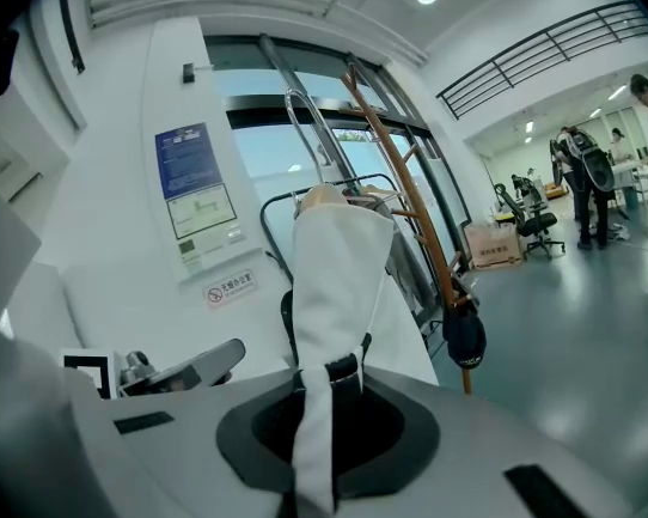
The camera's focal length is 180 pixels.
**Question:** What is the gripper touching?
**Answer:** The gripper is touching a piece of white fabric between its dark jaws.

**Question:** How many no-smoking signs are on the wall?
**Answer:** There is one no-smoking sign on the wall.

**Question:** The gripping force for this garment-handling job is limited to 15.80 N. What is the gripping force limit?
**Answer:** The gripping force limit is 15.80 N.

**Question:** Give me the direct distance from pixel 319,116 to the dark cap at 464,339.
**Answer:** Roughly 203.5 cm.

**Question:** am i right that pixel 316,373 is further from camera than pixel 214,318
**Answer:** No.

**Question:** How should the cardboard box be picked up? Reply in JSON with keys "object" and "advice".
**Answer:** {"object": "cardboard box", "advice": "Support it from underneath and avoid squeezing the sides hard."}

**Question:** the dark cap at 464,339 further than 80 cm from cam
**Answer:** No.

